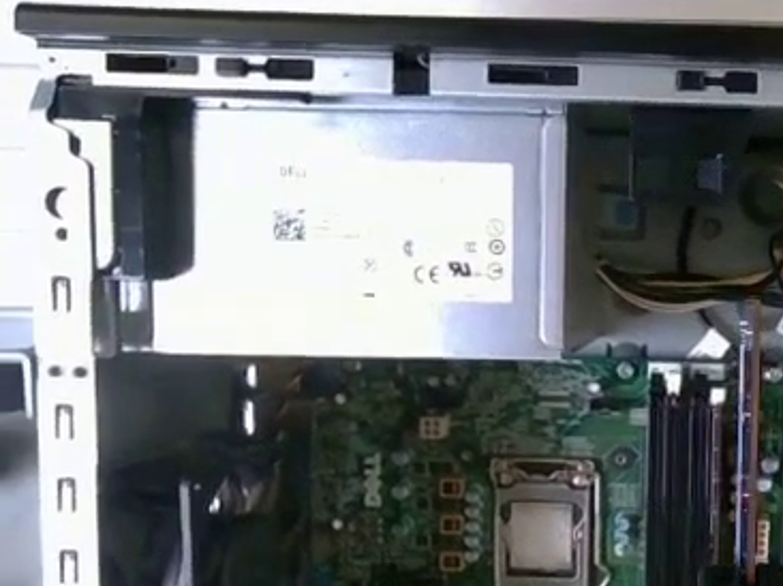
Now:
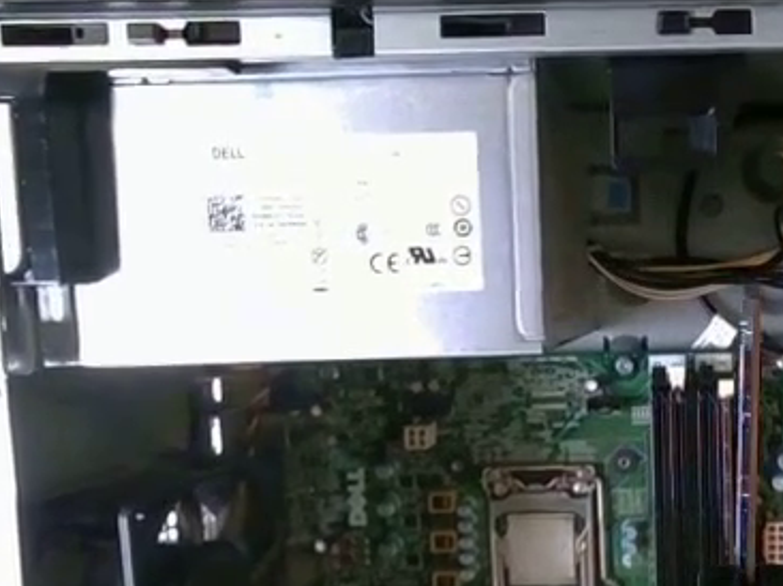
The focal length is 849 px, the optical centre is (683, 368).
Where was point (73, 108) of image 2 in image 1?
[160, 127]
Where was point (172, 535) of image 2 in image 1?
[216, 506]
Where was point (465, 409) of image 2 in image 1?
[476, 403]
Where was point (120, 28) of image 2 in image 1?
[209, 61]
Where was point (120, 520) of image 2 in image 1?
[181, 489]
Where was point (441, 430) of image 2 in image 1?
[454, 422]
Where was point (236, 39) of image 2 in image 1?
[309, 75]
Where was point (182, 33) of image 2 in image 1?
[263, 67]
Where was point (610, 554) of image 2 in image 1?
[604, 543]
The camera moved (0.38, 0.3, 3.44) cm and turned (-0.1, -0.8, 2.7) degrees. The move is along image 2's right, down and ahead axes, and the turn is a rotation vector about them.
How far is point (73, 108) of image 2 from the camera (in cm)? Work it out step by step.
In image 1: (160, 127)
Lens distortion: too large to triangulate
Depth by eye ≈ 22.3 cm
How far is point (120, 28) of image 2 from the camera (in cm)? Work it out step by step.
In image 1: (209, 61)
Lens distortion: too large to triangulate
Depth by eye ≈ 21.6 cm
